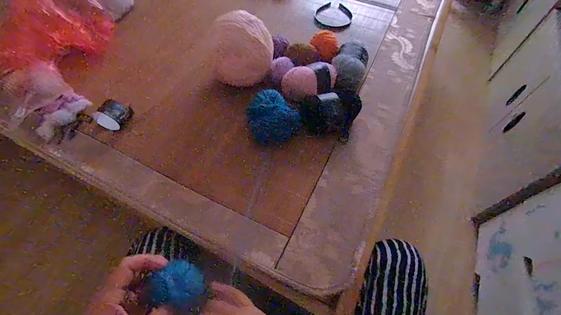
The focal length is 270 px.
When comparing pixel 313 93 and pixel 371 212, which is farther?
pixel 313 93

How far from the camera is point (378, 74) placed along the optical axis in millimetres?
706

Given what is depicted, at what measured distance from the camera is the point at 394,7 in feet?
3.024

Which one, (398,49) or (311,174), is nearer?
(311,174)

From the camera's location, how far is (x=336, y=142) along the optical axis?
1.863ft

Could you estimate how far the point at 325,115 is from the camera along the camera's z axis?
579 mm

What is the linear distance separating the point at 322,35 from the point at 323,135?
11.33 inches

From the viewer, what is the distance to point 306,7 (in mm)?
956

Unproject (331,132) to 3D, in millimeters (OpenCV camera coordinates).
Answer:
(107, -53, 573)

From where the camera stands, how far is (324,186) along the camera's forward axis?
1.689 feet

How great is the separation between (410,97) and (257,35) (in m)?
0.393

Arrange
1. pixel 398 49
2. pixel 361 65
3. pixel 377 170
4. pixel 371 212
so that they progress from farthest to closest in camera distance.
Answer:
pixel 398 49 > pixel 361 65 > pixel 377 170 > pixel 371 212

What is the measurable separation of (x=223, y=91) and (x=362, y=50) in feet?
1.170

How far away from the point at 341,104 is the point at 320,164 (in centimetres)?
14.5

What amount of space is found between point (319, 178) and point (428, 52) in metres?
0.549

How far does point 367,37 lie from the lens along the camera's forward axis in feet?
2.648

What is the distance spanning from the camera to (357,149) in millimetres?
569

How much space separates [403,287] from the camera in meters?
0.438

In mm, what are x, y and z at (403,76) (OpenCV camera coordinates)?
(314, -208, 707)

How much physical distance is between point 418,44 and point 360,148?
44.2 cm

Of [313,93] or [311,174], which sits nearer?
[311,174]

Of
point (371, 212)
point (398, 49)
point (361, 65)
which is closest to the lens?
point (371, 212)

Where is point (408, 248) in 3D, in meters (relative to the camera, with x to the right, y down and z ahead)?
(0.223, 0.159, 0.479)
